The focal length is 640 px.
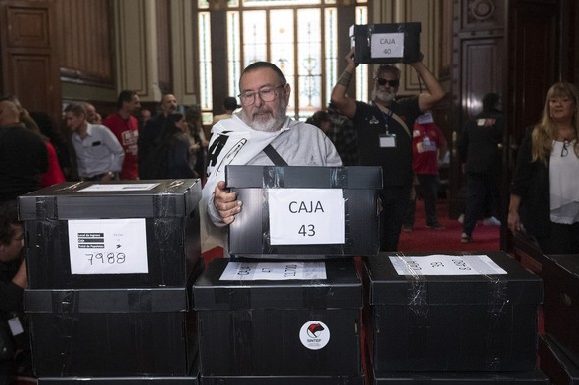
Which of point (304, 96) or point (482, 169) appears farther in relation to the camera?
point (304, 96)

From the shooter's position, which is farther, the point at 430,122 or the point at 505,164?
the point at 430,122

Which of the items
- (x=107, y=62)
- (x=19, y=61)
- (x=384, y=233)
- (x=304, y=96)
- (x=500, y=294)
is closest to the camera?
(x=500, y=294)

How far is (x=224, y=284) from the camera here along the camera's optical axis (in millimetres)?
1447

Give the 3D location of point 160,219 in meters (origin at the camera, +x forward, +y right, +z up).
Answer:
(1.49, -0.30, -0.06)

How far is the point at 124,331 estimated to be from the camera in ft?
4.93

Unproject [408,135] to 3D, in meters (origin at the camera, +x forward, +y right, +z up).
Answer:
(3.55, 0.67, 0.32)

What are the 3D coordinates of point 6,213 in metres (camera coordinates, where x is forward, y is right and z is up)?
(2.80, -1.23, -0.09)

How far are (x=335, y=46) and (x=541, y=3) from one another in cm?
669

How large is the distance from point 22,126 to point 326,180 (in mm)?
2991

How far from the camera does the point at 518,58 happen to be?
4.81 metres

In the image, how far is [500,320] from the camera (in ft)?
4.66

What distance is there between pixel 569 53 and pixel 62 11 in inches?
222

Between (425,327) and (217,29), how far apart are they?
10.4 metres

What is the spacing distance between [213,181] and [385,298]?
2.65ft

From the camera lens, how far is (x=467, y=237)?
591 centimetres

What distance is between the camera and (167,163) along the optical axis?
521 cm

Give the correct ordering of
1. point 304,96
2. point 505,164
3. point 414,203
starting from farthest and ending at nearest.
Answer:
point 304,96 → point 414,203 → point 505,164

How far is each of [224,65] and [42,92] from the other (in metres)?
5.74

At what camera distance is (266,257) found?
5.18 feet

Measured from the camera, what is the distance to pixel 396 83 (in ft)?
11.5

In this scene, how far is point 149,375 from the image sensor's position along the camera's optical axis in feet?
4.95

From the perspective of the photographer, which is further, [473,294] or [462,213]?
[462,213]
